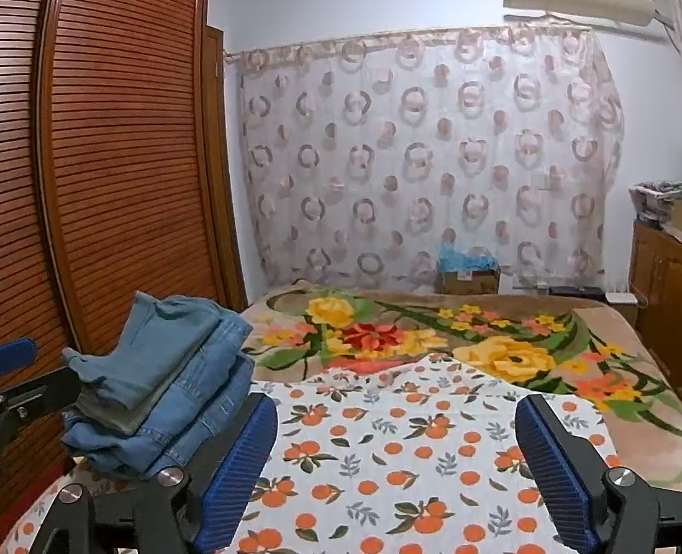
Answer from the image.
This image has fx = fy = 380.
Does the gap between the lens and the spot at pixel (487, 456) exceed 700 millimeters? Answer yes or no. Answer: no
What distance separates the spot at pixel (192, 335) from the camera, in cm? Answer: 47.5 centimeters
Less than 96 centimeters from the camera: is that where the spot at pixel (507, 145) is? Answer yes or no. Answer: no
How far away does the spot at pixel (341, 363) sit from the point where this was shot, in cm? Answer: 110.5 centimeters
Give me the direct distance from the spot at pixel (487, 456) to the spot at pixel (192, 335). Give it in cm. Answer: 38.6 centimeters
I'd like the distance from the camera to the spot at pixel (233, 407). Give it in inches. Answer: 19.4 inches
